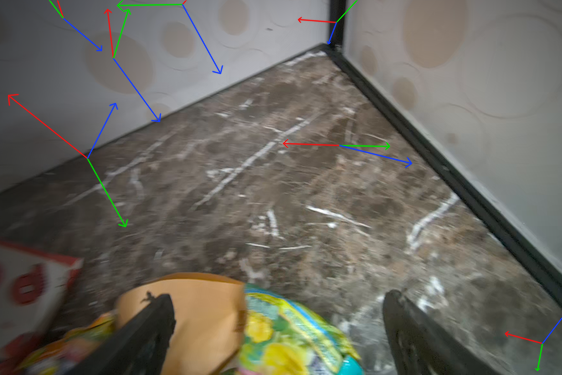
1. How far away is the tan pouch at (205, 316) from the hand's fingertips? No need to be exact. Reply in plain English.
I'd put it at 15 cm.
